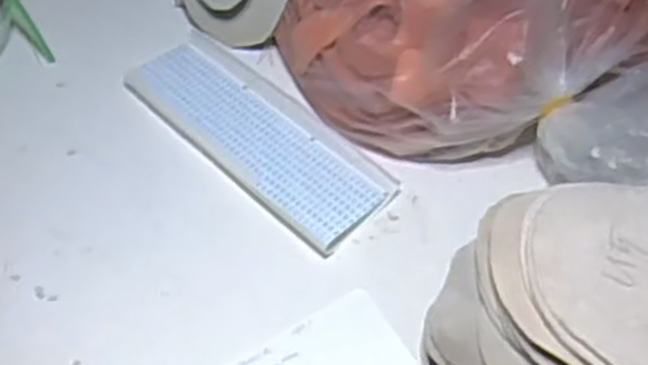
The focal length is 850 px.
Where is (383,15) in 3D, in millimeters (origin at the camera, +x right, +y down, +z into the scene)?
(39, -112, 582)

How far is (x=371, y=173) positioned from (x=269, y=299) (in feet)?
0.376

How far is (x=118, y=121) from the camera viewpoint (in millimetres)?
616

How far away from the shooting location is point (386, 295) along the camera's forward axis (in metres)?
0.548

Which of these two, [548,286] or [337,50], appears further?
[337,50]

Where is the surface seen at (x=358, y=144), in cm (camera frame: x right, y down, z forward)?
(2.4, -2.7, 60.7)

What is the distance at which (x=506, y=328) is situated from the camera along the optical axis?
0.453m

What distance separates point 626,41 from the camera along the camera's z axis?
0.577m

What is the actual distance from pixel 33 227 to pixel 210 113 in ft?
0.487

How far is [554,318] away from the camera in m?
0.433

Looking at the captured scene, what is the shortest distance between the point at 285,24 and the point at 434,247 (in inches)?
7.65

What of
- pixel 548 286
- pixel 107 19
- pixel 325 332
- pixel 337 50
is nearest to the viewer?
pixel 548 286

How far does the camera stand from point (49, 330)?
532mm

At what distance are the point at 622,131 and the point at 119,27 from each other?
375 mm

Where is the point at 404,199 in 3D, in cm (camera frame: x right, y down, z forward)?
(5.5, 1.2, 59.9)

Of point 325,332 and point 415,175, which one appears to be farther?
point 415,175

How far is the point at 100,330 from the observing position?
0.535 meters

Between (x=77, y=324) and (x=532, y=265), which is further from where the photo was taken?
(x=77, y=324)

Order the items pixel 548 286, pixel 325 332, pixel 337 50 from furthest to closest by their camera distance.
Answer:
pixel 337 50, pixel 325 332, pixel 548 286

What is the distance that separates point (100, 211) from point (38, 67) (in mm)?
140

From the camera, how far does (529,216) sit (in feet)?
1.531

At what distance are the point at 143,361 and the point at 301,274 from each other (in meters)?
0.116

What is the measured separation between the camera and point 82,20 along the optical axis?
0.671 meters
